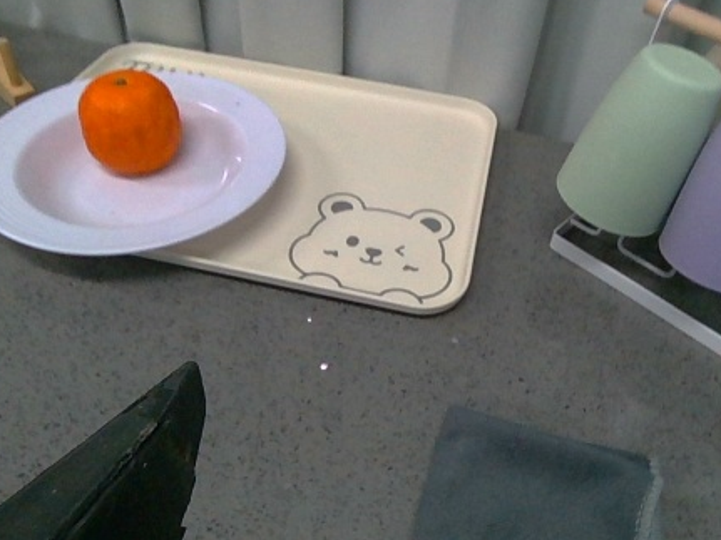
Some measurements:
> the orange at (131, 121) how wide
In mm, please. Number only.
71
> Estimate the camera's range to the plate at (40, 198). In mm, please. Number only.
475
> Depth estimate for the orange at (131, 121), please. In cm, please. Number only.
47.9
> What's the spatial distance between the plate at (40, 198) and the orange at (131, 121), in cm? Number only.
8.5
